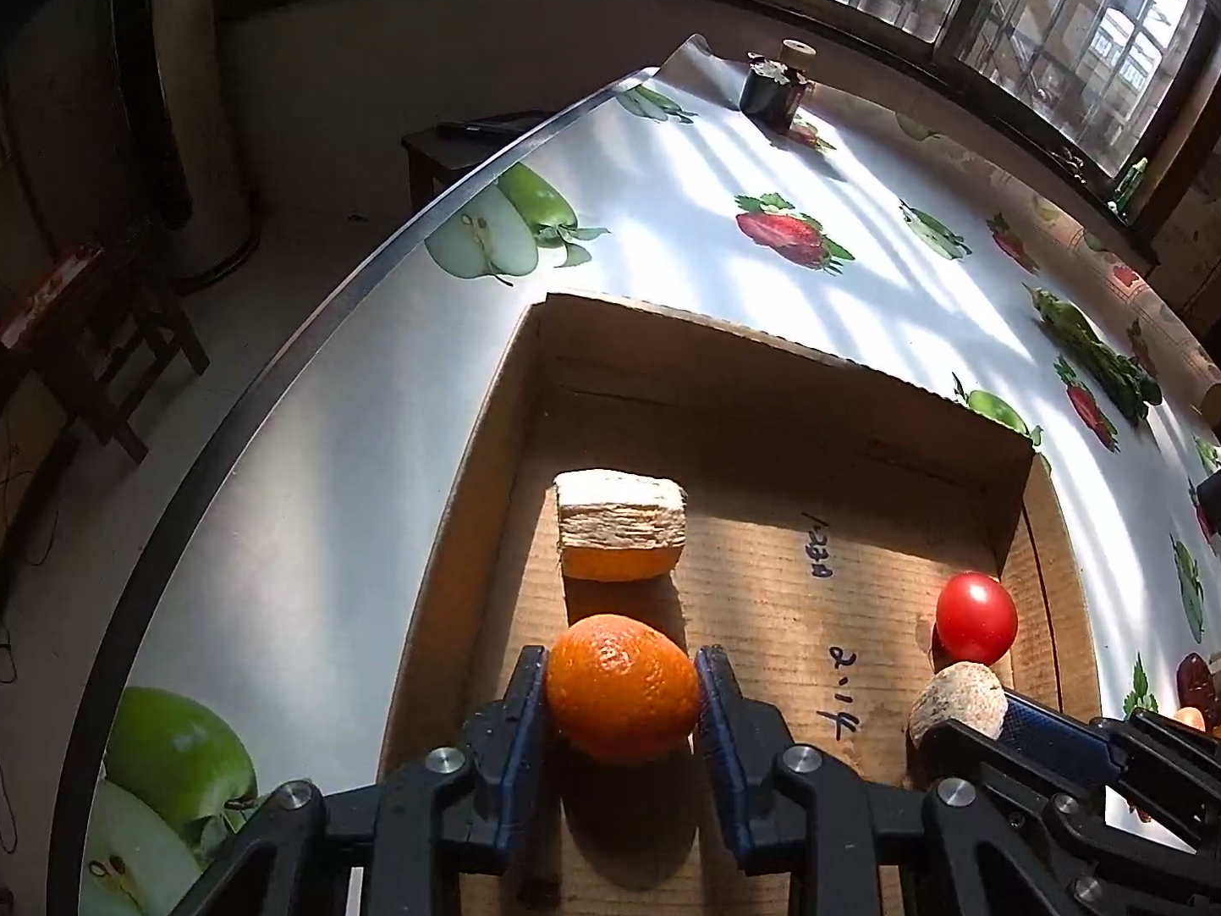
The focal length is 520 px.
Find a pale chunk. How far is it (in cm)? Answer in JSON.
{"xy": [619, 525], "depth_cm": 12.4}
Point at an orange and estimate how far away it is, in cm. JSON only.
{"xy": [624, 693], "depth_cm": 10.0}
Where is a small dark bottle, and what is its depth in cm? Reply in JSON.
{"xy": [765, 85], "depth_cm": 34.7}
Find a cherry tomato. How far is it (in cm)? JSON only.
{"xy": [976, 613], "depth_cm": 13.3}
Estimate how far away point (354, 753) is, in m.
0.111
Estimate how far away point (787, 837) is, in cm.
6.4
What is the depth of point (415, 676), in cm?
9.4
